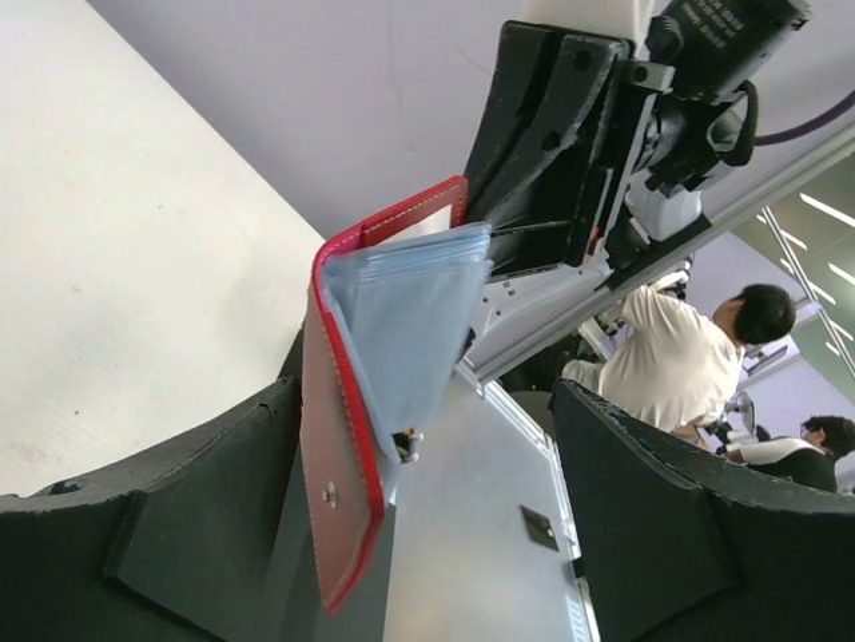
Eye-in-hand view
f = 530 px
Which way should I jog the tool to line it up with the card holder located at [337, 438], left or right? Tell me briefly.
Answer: Looks like left.
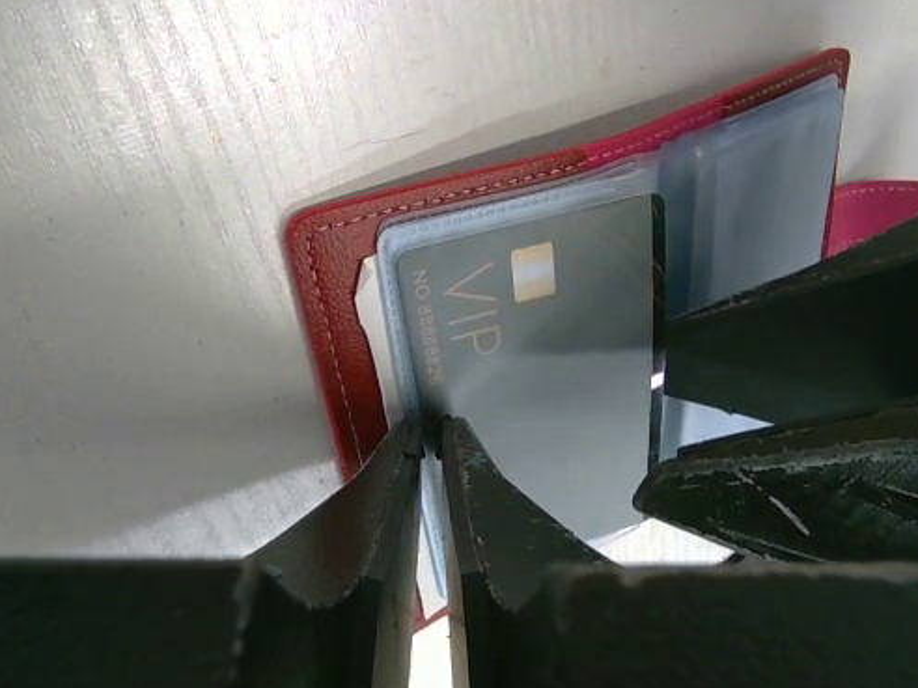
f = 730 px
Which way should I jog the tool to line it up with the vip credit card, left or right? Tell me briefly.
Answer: Looks like right.
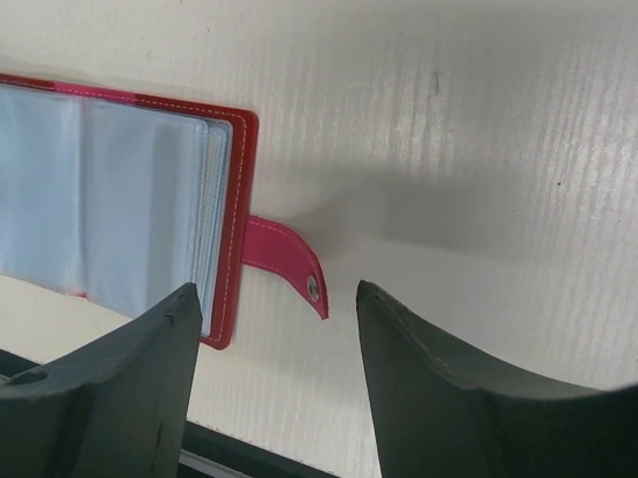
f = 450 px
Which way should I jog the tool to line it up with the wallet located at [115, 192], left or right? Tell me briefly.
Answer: Looks like left.
